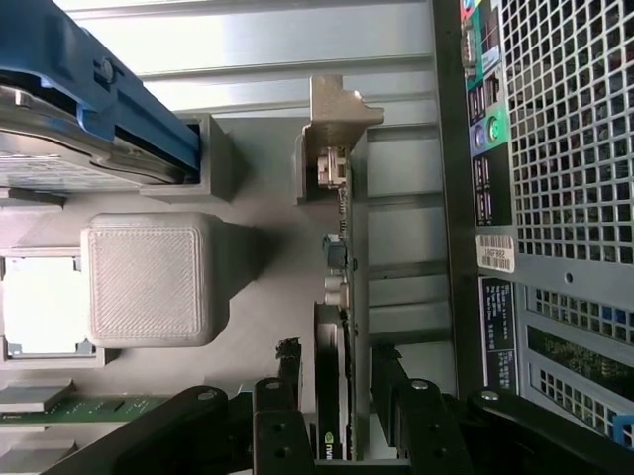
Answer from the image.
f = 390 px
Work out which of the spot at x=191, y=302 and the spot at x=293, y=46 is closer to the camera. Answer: The spot at x=191, y=302, by the look of it.
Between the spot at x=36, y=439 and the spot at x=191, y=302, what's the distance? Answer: Roughly 8.6 inches in a straight line.
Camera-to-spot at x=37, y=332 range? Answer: Depth: 8.0 inches.
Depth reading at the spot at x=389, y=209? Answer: I'd estimate 8.9 inches.
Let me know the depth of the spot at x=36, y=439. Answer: The camera is 8.6 inches from the spot at x=36, y=439.
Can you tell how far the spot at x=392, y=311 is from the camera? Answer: I'd say 9.0 inches.
